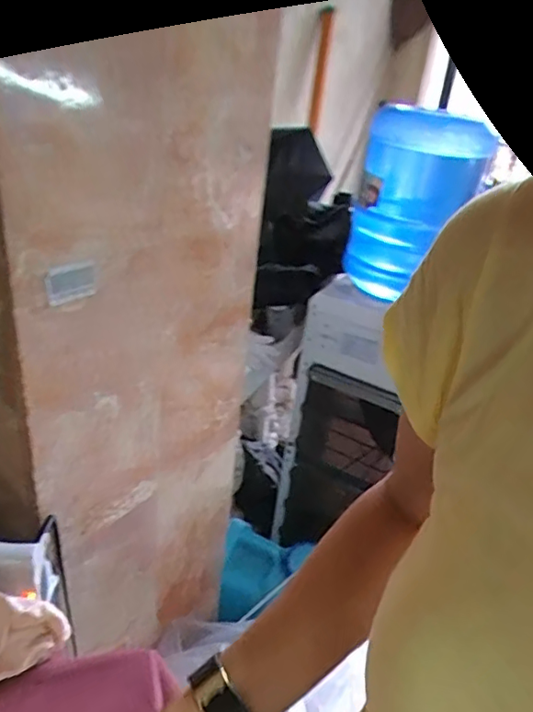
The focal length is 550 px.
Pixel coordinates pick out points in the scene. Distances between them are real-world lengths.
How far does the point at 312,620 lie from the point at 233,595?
2.896 feet

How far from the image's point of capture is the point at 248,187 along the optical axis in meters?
0.766

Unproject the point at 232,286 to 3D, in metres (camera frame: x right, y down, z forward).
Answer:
(-0.051, -0.102, 0.811)

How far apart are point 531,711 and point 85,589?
2.388 ft

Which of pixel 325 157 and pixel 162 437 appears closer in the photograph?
pixel 162 437

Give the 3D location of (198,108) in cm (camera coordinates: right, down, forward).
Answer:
(-8.0, -29.3, 65.1)

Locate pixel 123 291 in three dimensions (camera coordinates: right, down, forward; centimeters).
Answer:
(-16.8, -7.6, 64.7)

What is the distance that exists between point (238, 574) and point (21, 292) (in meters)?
0.919

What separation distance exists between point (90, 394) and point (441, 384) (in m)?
0.497

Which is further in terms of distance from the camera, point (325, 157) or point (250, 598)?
point (325, 157)

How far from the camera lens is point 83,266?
580 millimetres

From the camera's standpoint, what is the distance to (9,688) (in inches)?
20.27

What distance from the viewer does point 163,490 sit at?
870mm

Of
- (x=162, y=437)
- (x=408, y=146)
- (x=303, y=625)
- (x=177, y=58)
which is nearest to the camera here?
(x=303, y=625)

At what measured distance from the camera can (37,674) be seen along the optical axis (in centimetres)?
53.4

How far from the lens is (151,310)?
2.310ft

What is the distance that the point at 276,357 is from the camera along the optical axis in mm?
1265

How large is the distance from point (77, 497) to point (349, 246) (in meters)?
0.814

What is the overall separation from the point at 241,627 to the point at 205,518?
0.243 metres

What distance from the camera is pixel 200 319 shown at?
78.8 cm

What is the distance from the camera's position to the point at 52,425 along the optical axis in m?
0.625

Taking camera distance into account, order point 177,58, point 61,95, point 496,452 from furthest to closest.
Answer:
point 177,58
point 61,95
point 496,452

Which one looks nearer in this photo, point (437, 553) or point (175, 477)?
point (437, 553)
